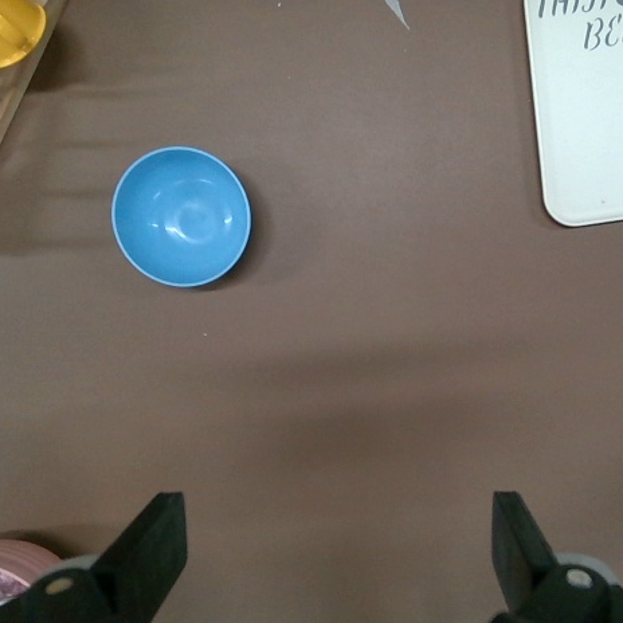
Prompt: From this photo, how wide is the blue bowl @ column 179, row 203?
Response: 136 mm

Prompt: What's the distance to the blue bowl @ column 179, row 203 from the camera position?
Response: 546 mm

